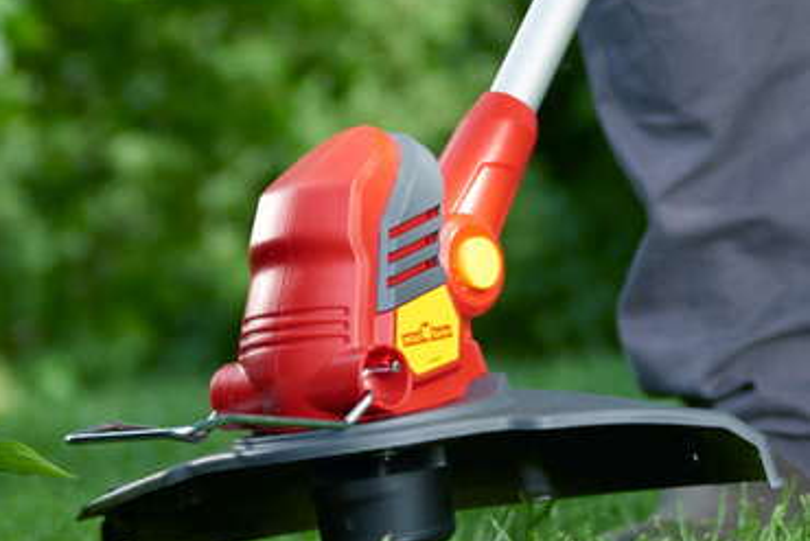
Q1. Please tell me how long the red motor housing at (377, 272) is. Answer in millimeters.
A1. around 185 millimeters

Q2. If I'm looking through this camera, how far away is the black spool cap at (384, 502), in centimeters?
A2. around 99.1 centimeters

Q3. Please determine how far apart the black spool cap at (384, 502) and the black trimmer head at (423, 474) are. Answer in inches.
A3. around 0.9 inches

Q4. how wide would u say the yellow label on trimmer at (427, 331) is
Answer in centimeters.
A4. around 2.8 centimeters

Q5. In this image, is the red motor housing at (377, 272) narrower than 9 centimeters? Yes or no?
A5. no

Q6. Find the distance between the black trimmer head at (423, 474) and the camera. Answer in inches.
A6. around 39.4 inches

